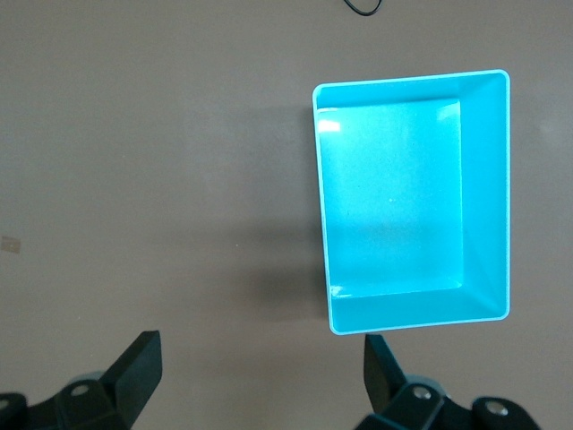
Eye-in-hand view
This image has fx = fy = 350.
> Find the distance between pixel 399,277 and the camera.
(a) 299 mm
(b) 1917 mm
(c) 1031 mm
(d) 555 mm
(d) 555 mm
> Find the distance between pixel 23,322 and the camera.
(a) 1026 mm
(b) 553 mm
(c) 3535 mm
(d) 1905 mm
(b) 553 mm
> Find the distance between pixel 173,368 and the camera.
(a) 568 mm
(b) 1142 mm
(a) 568 mm
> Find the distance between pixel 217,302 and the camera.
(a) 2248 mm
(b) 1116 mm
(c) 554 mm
(c) 554 mm
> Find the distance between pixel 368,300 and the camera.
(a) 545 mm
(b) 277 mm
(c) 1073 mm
(a) 545 mm
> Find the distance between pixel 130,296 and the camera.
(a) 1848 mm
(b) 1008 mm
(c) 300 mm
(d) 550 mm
(d) 550 mm
